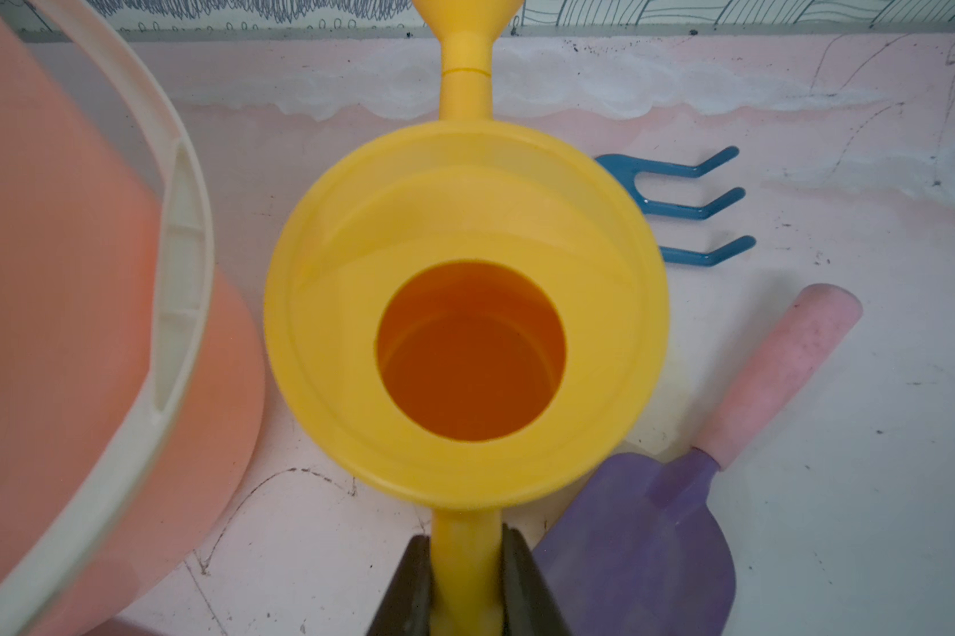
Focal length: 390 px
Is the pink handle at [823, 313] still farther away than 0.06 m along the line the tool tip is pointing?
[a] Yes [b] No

[a]

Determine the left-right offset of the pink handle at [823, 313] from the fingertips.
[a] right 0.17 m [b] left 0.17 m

[a]

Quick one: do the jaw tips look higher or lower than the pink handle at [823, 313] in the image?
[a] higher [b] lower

[b]

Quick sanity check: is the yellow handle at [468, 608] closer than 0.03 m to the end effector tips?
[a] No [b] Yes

[b]

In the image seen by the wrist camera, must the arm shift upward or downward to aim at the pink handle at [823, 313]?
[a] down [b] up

[b]

